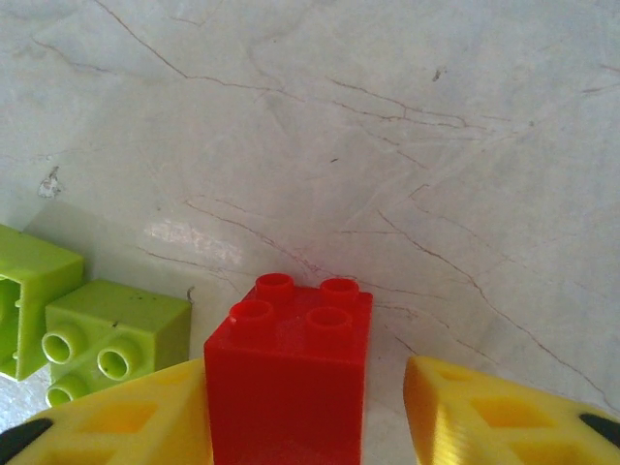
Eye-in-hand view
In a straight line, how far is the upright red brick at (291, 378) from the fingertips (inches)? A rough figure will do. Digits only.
1
